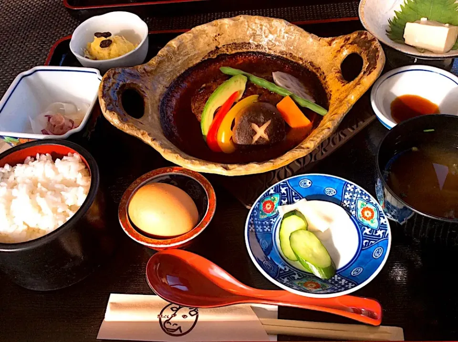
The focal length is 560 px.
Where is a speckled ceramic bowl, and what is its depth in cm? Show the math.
Pixel: (184, 184)
Edge pixels: (123, 227), (212, 186)
Span in pixels = √((212 − 123)² + (227 − 186)²) = 98 px
Physical span ≈ 8.1 cm
Distance = focal length × physical span / span in pixels = 560 × 8.1 / 98 = 46.3 cm
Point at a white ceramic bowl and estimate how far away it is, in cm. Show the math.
Pixel: (116, 28)
Edge pixels: (70, 43), (147, 35)
Span in pixels = √((147 − 70)² + (43 − 35)²) = 77 px
Physical span ≈ 8.2 cm
Distance = focal length × physical span / span in pixels = 560 × 8.2 / 77 = 59.6 cm
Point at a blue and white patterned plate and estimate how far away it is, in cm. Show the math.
Pixel: (355, 255)
Edge pixels: (246, 226), (390, 244)
Span in pixels = √((390 − 246)² + (244 − 226)²) = 145 px
Physical span ≈ 11.3 cm
Distance = focal length × physical span / span in pixels = 560 × 11.3 / 145 = 43.6 cm
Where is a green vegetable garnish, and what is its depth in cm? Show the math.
Pixel: (275, 88)
Edge pixels: (221, 66), (327, 111)
Span in pixels = √((327 − 221)² + (111 − 66)²) = 115 px
Physical span ≈ 10.3 cm
Distance = focal length × physical span / span in pixels = 560 × 10.3 / 115 = 50.2 cm
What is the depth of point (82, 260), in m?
0.437
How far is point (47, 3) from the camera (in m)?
0.708
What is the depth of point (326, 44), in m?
0.509
